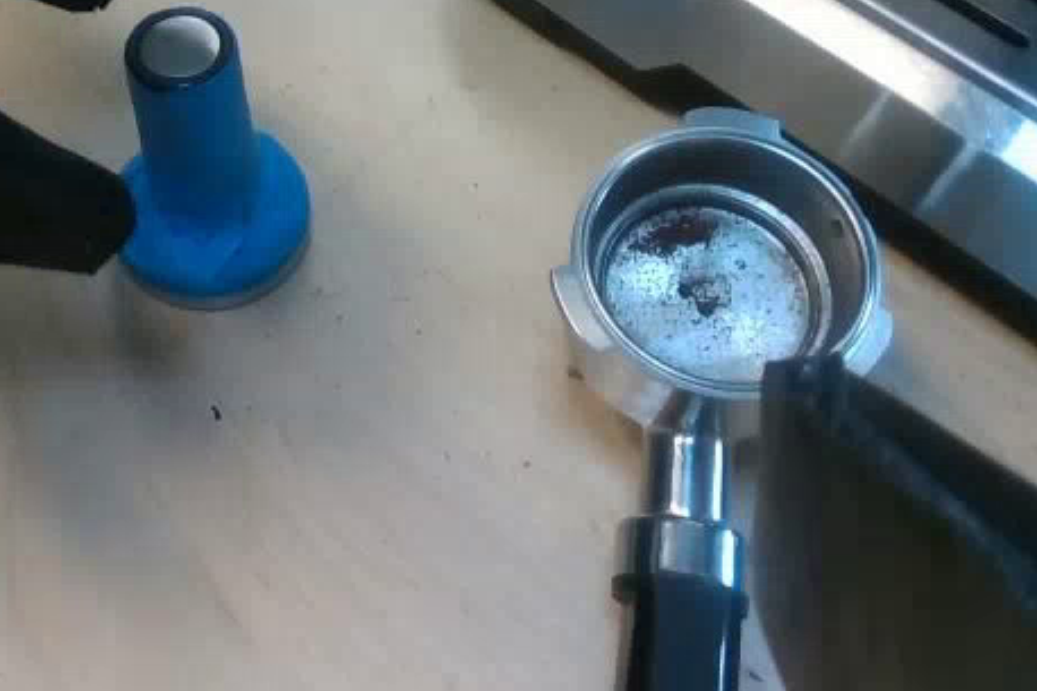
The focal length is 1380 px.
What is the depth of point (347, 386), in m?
0.330
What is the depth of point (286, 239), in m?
0.340
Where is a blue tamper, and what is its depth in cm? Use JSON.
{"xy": [220, 195], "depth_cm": 32.6}
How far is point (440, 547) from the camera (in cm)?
30.7
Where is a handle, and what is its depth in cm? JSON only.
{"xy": [684, 619], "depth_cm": 26.2}
